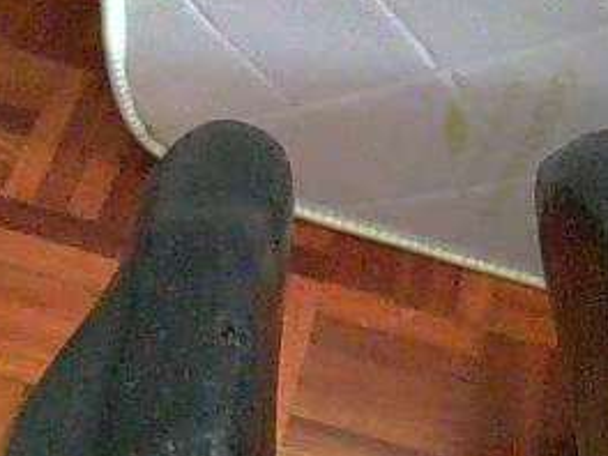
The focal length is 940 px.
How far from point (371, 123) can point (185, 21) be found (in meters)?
0.129

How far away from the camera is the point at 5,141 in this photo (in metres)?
0.710

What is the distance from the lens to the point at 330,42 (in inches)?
20.16

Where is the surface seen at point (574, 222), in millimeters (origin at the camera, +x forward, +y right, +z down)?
(91, 27, -1)

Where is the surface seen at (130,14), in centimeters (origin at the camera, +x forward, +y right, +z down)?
(53.5, -10.0, -12.4)

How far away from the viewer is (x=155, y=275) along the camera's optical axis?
72mm

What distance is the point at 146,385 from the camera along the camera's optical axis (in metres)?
0.063

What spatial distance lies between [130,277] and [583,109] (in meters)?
0.473

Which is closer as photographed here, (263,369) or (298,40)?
(263,369)

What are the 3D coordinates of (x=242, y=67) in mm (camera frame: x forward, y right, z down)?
(552, -36, -96)

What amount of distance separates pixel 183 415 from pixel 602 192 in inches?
1.82

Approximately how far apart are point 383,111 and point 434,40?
76mm

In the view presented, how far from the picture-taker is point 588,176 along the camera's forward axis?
0.091 metres

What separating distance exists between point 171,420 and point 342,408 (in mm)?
601

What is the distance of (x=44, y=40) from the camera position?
2.450ft

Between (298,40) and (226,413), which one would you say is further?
(298,40)

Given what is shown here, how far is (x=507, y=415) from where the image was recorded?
0.661m

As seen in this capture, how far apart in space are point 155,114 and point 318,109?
12.5 cm

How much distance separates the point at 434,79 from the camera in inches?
20.40

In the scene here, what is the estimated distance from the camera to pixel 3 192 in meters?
0.694
